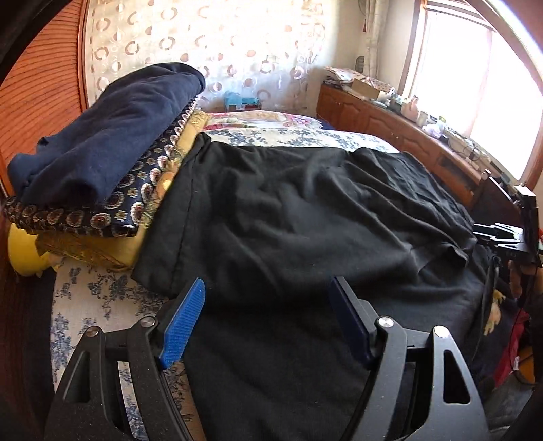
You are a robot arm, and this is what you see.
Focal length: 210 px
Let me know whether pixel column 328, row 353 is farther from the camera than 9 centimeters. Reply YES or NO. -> YES
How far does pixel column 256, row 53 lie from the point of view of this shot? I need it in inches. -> around 54.5 inches
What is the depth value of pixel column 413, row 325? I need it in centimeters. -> around 13.4 centimeters
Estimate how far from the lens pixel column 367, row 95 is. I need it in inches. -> around 54.5 inches
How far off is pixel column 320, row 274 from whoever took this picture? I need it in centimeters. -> around 15.2 centimeters
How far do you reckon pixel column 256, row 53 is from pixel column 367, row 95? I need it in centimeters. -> around 104.8 centimeters
